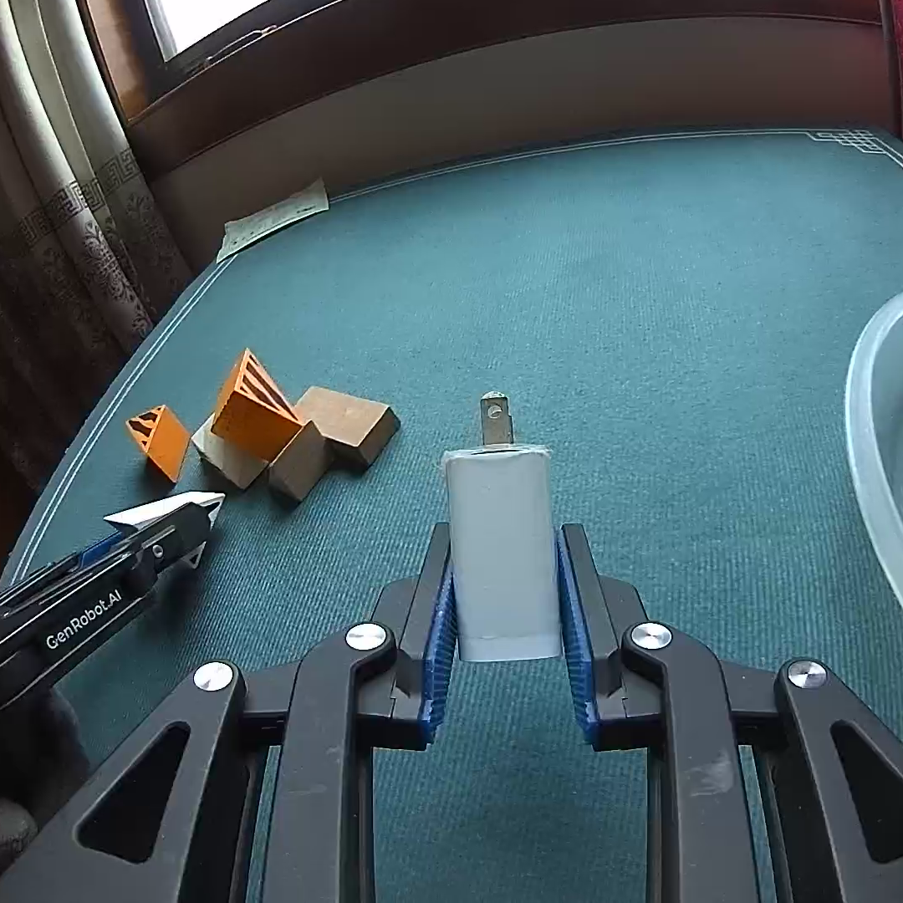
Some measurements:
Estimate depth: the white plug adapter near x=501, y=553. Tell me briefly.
Roughly 10.0 centimeters.

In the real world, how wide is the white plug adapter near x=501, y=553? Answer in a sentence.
I'd say 2.1 centimeters.

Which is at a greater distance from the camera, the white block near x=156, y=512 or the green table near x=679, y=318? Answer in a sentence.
It would be the green table.

